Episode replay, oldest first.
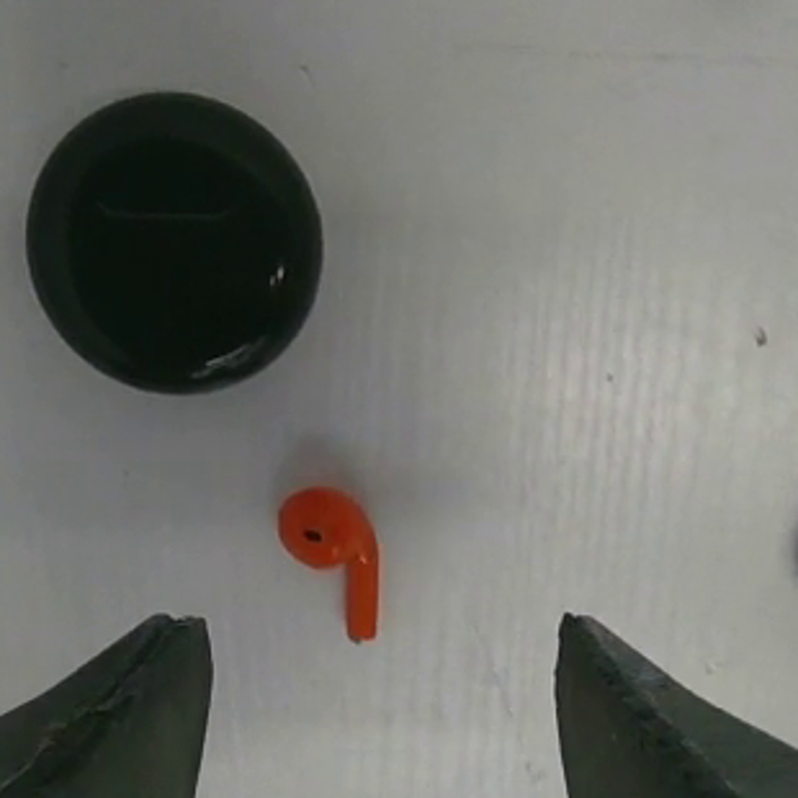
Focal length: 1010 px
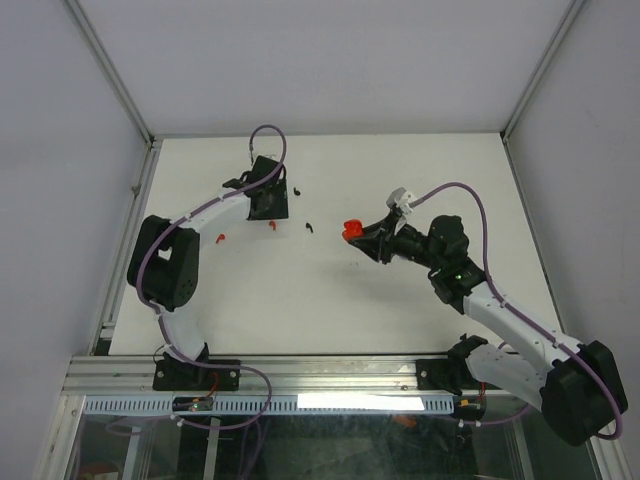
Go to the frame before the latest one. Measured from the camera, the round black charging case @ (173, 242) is 6.4 in away.
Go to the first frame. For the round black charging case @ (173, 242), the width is 1.9 in.
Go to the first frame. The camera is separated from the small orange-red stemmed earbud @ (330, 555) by 7.4 in.
